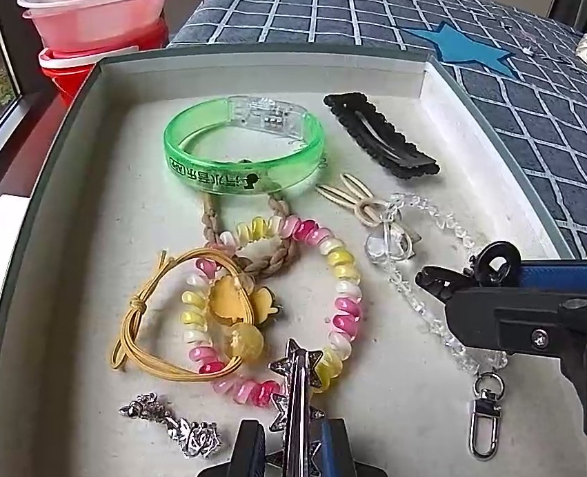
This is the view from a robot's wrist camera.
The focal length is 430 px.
depth of the tray at (47,294)
(Unit: inches) Just the number.
=> 6
depth of the silver star hair clip at (298,437)
(Unit: inches) Just the number.
=> 4
depth of pixel (544,118)
(Unit: inches) Just the number.
=> 11
depth of pixel (229,457)
(Unit: inches) Just the number.
=> 5
